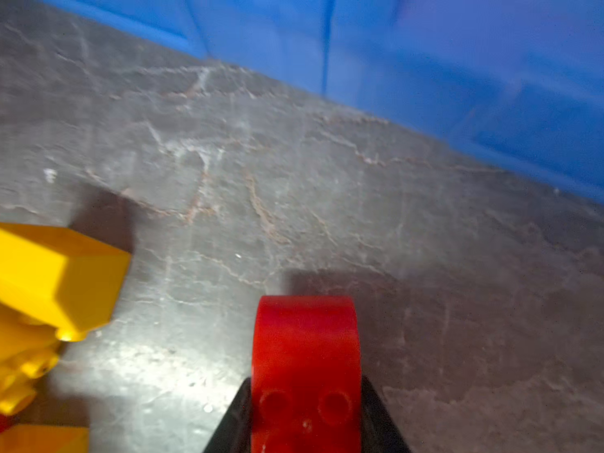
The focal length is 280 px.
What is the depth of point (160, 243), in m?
0.114
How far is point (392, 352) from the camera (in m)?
0.108
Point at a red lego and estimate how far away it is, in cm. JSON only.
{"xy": [306, 381], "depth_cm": 7.8}
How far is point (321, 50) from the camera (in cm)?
6.8
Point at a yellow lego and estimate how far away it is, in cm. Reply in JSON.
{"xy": [47, 270], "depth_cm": 8.5}
